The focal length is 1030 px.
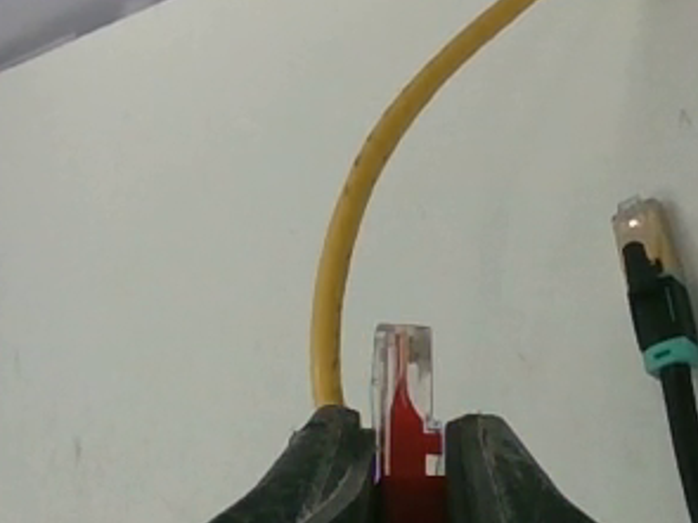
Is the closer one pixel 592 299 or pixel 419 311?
pixel 592 299

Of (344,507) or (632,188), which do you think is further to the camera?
(632,188)

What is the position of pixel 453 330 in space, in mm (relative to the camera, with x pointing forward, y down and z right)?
(302, 20, 31)

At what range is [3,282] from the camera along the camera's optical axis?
0.667 meters

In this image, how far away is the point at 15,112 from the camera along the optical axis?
689mm

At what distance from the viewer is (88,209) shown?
0.561 meters

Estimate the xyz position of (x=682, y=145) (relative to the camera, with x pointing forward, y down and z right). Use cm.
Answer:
(24.3, -2.8, 8.1)

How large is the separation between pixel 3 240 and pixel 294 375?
0.371 m

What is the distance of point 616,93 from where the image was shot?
264 mm

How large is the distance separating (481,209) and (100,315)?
0.284 m

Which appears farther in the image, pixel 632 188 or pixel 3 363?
pixel 3 363

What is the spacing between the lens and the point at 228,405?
40.8 cm

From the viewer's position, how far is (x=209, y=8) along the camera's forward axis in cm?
47.5

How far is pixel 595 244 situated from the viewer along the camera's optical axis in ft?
0.858

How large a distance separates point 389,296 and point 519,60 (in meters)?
0.086

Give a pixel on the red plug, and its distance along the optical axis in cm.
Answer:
(405, 365), 14.3 cm

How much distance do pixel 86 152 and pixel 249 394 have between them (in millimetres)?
237

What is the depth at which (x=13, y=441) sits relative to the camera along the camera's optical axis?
0.610 meters
